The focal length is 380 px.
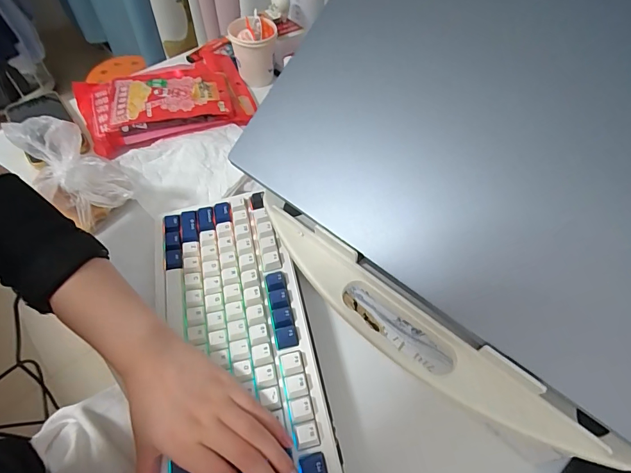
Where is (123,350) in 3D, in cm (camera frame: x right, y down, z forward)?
(-14.7, 8.8, 28.9)

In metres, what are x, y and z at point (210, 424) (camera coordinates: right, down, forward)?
(-0.077, 0.137, 0.275)

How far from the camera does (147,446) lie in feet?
0.920

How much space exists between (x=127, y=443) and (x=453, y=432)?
1.315 ft

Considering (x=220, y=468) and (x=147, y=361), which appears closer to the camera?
(x=220, y=468)

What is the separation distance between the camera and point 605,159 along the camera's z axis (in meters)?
0.393

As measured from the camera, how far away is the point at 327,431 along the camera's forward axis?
0.979ft

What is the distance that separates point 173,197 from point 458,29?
35.7cm

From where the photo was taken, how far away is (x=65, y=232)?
301 mm

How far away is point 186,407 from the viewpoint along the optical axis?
28.1 centimetres

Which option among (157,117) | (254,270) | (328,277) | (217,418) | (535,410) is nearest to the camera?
(535,410)

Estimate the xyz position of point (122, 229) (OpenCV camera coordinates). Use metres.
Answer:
(-0.228, -0.009, 0.446)

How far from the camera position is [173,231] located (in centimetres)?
41.2

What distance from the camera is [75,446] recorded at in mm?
464

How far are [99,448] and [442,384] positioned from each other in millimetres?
460

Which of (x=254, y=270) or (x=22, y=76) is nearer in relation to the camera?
(x=254, y=270)

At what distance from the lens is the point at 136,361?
0.290 m

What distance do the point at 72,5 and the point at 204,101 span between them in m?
1.461

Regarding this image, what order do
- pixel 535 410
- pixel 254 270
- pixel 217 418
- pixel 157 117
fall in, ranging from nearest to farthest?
pixel 535 410 → pixel 217 418 → pixel 254 270 → pixel 157 117

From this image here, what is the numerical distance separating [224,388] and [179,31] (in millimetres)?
907

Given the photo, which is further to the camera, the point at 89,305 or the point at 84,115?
the point at 84,115

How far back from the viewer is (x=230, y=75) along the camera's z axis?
59.9 cm

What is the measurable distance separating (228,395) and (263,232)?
0.548 ft
